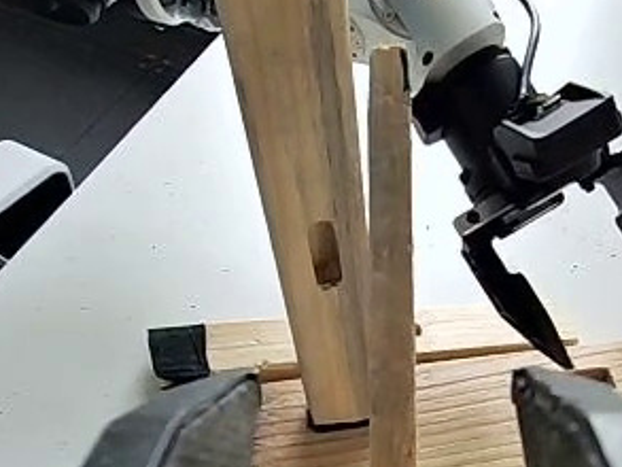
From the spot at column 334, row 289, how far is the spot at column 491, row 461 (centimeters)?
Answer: 12.9 cm.
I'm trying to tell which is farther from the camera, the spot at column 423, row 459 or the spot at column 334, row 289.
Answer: The spot at column 423, row 459.
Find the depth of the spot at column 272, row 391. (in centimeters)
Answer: 33.3 cm.
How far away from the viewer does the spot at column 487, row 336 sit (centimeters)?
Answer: 36.7 cm.
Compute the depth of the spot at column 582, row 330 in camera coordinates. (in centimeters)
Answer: 37.7 cm.
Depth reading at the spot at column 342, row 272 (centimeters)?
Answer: 25.3 cm.
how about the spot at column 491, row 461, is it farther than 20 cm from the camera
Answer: Yes.
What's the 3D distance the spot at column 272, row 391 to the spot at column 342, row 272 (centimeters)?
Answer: 11.0 cm.
